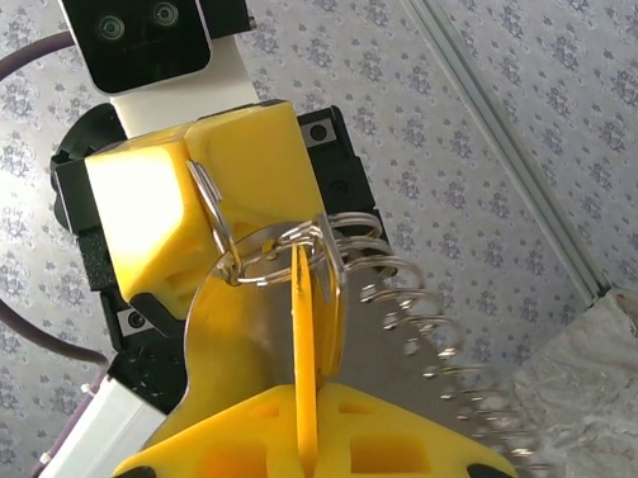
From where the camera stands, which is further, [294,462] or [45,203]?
[45,203]

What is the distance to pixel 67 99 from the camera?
27.53 inches

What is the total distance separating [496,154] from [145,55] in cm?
79.2

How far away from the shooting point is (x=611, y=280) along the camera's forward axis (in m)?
0.90

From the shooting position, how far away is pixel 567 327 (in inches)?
33.94

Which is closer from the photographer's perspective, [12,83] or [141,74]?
[141,74]

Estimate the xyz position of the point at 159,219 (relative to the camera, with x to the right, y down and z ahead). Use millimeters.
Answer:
(-31, -4, 95)

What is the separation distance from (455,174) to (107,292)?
29.74 inches

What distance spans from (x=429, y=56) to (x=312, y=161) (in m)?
0.71

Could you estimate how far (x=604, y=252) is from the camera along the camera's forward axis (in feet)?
2.80

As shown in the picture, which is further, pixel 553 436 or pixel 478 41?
pixel 478 41

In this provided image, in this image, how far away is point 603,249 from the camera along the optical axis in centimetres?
85.2

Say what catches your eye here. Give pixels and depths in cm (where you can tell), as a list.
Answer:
- keyring (336, 260)
- metal corner post (467, 84): 81.3 cm
- thin yellow key (305, 304): 8.1 cm

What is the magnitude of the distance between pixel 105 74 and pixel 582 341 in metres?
0.85

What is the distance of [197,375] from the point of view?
113mm

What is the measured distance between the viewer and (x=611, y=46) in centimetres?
56.6

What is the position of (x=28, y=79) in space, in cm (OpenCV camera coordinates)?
(-41.7, -22.9, 68.4)

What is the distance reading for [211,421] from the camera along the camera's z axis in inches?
3.03
